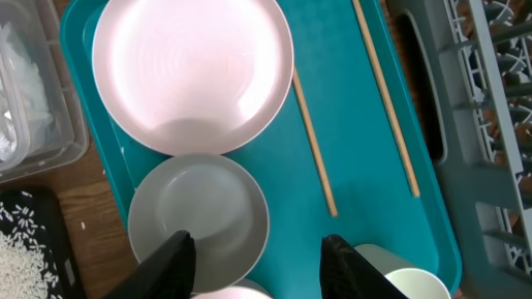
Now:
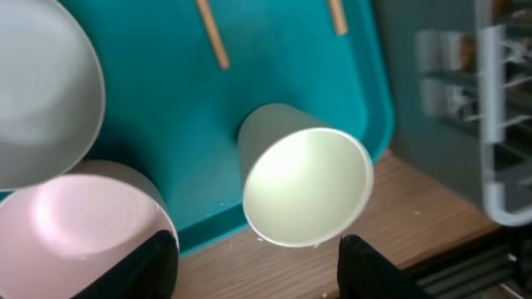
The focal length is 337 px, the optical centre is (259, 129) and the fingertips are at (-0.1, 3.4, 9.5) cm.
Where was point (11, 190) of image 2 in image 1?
[197, 294]
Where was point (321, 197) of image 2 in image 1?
out of view
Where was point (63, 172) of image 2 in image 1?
[233, 284]
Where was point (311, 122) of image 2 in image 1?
[402, 262]
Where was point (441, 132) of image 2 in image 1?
[504, 279]
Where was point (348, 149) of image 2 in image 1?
[433, 287]
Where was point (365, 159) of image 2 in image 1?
[449, 297]
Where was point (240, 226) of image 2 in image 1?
out of view
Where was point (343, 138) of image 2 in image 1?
[431, 277]
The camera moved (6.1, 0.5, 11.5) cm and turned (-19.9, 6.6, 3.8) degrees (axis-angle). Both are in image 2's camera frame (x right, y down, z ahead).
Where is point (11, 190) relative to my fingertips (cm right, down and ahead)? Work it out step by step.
Same point in image 1: (197, 294)
Lens distortion: small
Corrected for the turn = (197, 294) rotated by (19.9, -6.6, -3.8) degrees = (171, 172)
Parallax in x = 171 - 11 = 160 px
Pixels from centre = 171 - 259 = -88 px
Depth = (focal length × move right - pixels from centre × move ahead) / parallax = (337 × 6.1 - (-88) × 11.5) / 160 = (2055.7 - (-1012)) / 160 = 3067.7 / 160 = 19.2 cm
Right of the camera ≈ -14.3 cm
Down from the camera ≈ 3.6 cm
From the fingertips = (right, down, depth) - fingertips = (-14.3, 3.6, 19.2) - (-0.1, 3.4, 9.5) = (-14.2, 0.2, 9.7) cm
Between the fingers? no
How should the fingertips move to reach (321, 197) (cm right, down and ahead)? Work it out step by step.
Same point in image 1: out of view, so can't triangulate
Depth ≈ 21.8 cm
Right of the camera = (x - centre x) × depth / focal length = (321 - 259) × 21.8 / 337 = 4.0 cm
Down from the camera = (y - centre y) × depth / focal length = (197 - 129) × 21.8 / 337 = 4.4 cm
From the fingertips = (right, down, depth) - fingertips = (4.0, 4.4, 21.8) - (-0.1, 3.4, 9.5) = (4.1, 1.0, 12.3) cm
Between the fingers? no
